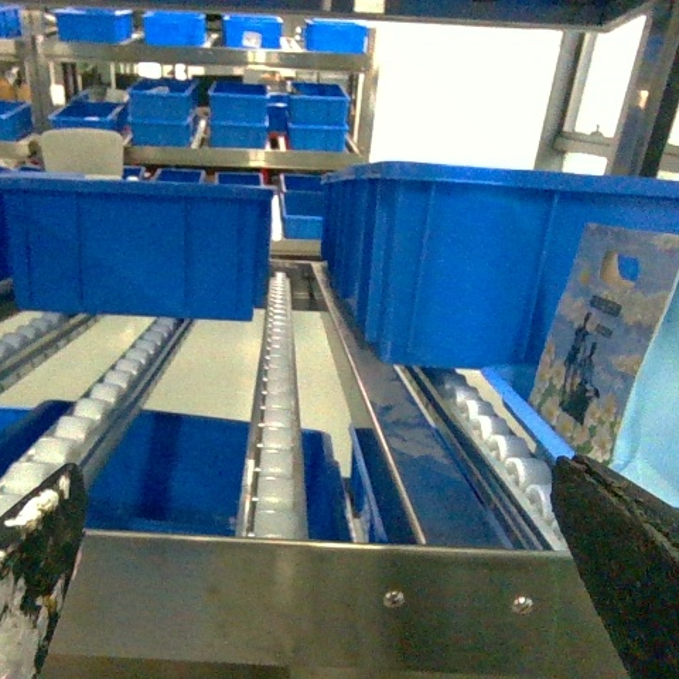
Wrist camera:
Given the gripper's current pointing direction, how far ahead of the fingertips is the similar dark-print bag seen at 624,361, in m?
0.198
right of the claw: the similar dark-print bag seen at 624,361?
Yes.
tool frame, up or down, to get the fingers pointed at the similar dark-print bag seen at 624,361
down
